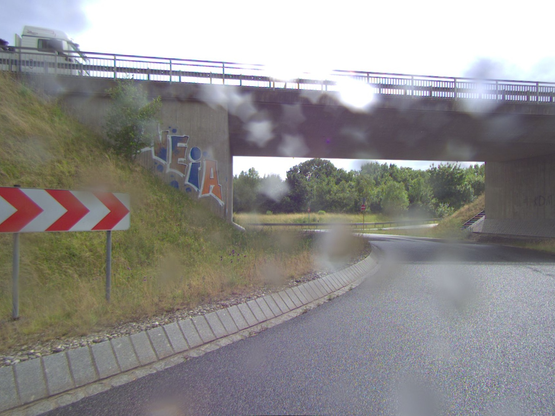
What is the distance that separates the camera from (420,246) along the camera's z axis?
14.4m

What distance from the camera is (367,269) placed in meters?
8.38

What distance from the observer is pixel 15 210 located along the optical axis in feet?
13.4

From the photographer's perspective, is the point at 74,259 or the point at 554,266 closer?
the point at 74,259

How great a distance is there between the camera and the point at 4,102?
10259 millimetres

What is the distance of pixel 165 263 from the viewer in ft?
24.3

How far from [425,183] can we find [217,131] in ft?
234

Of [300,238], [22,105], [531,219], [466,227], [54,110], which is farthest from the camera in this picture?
[466,227]

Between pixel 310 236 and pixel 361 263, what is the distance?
561cm

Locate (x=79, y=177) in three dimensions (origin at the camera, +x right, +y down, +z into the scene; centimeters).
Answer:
(-521, -78, 914)

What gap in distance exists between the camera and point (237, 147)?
21.7 m

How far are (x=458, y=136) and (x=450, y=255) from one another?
9162mm

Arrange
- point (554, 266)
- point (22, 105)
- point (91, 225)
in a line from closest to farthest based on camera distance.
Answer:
1. point (91, 225)
2. point (554, 266)
3. point (22, 105)

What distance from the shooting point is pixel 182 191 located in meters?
12.3

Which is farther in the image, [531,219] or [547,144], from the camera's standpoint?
[531,219]

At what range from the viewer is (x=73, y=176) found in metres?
9.06

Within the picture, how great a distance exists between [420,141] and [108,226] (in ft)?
59.6

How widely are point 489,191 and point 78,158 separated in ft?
94.8

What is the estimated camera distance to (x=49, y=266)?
625 centimetres

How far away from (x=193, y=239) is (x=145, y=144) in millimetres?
4661

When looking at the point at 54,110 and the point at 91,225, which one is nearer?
the point at 91,225

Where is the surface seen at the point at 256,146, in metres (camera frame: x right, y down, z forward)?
(-1.30, -3.66, 21.34)

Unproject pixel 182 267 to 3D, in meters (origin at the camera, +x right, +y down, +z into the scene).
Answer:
(-2.06, 1.24, 7.50)
